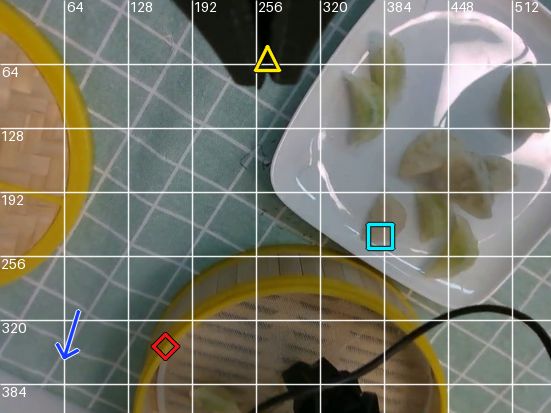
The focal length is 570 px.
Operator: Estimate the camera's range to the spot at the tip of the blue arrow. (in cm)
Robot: 52.1 cm
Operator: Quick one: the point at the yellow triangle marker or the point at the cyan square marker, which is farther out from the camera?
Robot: the point at the cyan square marker
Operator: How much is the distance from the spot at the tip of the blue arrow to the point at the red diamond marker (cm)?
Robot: 13.2 cm
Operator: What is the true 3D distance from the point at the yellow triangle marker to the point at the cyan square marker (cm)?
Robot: 39.1 cm
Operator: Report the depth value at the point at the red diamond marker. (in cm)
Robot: 44.5 cm
